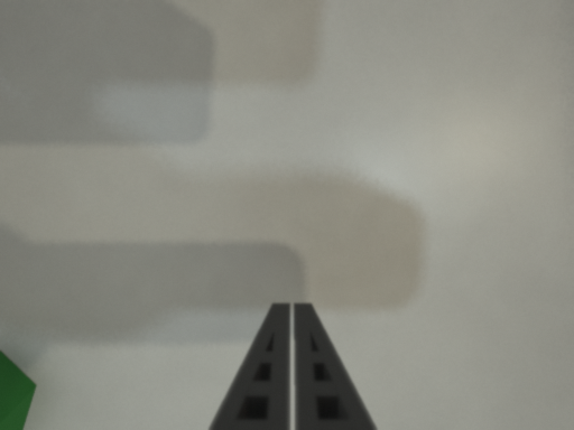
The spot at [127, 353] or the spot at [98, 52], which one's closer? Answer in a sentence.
The spot at [98, 52] is nearer the lens.

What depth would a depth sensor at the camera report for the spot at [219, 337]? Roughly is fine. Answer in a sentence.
The spot at [219, 337] sits about 5 in away.

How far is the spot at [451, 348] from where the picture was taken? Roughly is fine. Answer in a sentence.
Its depth is about 5 in.

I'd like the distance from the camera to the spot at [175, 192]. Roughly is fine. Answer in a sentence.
It's roughly 4 in from the lens.

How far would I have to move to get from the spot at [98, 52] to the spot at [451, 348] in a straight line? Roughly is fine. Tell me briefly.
Roughly 5 in in a straight line.

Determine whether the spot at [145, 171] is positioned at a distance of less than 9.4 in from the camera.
yes

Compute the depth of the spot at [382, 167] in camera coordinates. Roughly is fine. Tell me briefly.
Approximately 4 in.

